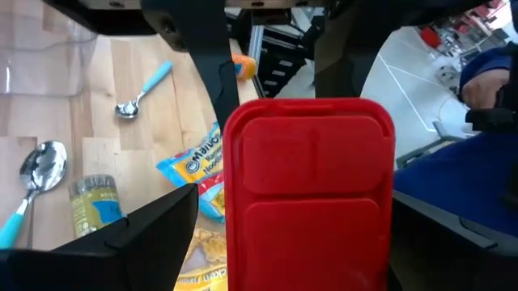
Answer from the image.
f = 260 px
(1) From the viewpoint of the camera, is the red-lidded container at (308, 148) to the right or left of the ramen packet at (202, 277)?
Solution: right
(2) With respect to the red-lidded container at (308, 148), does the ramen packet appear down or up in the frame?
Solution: down
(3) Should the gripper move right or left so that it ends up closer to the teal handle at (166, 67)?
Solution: left
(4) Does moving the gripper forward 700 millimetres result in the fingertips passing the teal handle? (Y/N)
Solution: Y
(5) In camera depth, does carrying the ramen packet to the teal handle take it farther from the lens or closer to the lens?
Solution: farther
